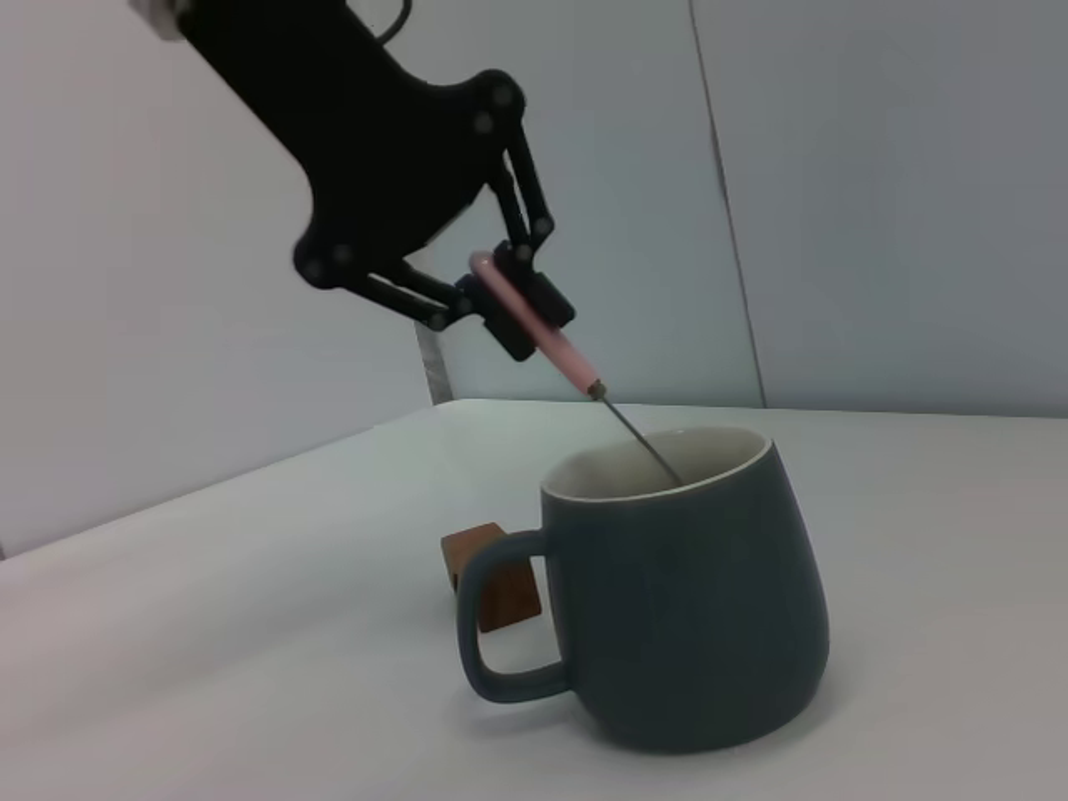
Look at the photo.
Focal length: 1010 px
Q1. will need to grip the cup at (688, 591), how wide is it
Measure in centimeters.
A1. 12.2

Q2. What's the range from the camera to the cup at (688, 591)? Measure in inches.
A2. 12.2

